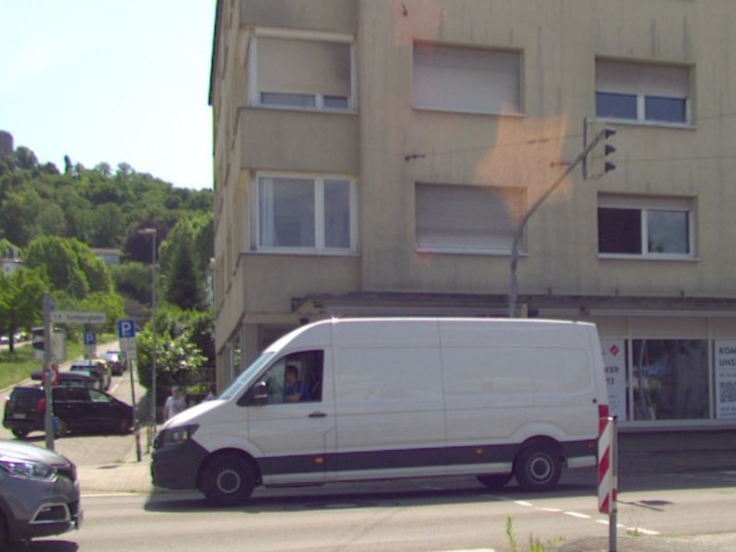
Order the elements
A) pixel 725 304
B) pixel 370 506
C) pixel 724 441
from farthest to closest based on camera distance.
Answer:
pixel 724 441 → pixel 725 304 → pixel 370 506

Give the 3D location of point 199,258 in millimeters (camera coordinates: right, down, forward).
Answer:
(-13327, -1217, 75717)

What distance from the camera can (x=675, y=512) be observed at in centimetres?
1031

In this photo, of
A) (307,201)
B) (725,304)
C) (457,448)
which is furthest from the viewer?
(307,201)

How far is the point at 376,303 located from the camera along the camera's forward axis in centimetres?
1802

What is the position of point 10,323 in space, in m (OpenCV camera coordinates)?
(-28.19, 3.82, 75.25)

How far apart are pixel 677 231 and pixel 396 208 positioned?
680 centimetres

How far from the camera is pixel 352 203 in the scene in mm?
20383

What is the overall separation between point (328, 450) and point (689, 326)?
11075mm

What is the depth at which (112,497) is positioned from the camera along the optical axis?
48.5ft

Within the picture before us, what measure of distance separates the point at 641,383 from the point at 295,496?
5.51m

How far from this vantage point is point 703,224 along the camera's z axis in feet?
69.5

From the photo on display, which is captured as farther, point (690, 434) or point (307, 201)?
point (307, 201)

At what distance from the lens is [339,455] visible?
1254 cm

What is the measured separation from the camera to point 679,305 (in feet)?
62.8

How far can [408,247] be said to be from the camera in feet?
64.5

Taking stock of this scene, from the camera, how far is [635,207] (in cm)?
2108

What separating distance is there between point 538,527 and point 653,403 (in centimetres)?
519

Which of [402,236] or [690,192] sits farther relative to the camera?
[690,192]

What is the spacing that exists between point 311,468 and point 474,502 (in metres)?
2.24

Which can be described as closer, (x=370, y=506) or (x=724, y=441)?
(x=370, y=506)

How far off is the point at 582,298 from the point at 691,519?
9.57m

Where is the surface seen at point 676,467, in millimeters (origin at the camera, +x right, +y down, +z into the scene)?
(6030, 3605, 17487)
